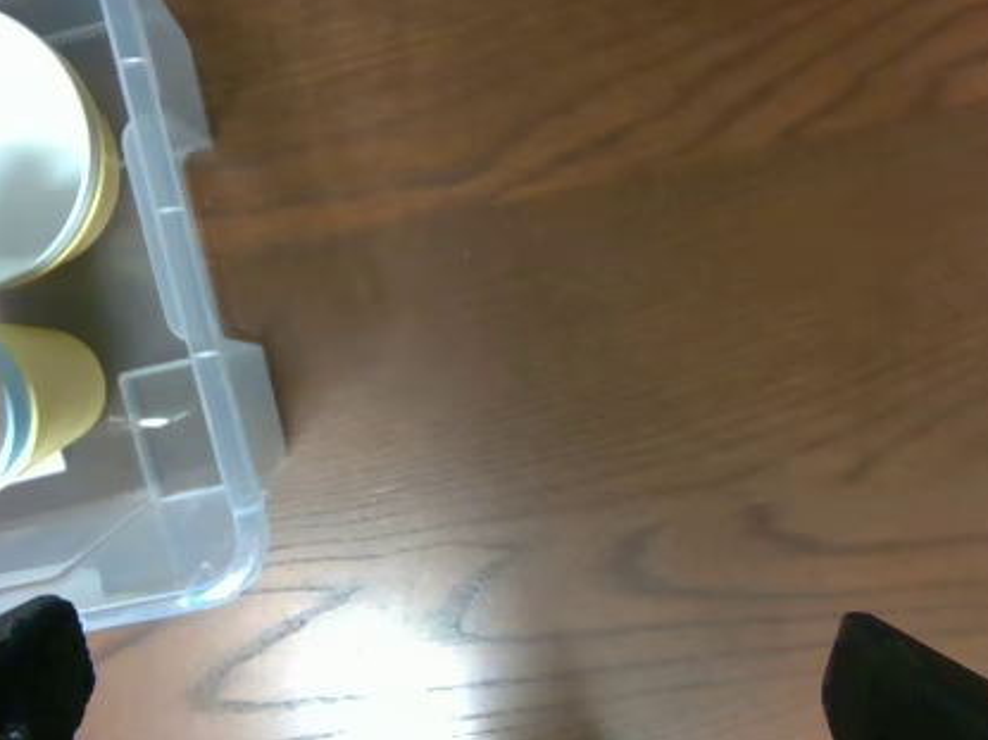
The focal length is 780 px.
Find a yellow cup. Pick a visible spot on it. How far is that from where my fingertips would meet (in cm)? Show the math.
Where the fingertips would meet: pixel (443, 670), depth ≈ 9.5 cm
Yellow cup: pixel (58, 362), depth ≈ 34.7 cm
Ahead = object depth − fingertip depth = 34.7 − 9.5 = 25.2 cm
Right of the fingertips ≈ -17.4 cm
Down from the fingertips ≈ -4.6 cm
Straight-line distance = √(ahead² + right² + down²) = √(25.2² + (-17.4)² + (-4.6)²) = 31.0 cm
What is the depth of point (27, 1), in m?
0.375
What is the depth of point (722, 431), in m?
0.400
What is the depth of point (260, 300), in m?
0.397
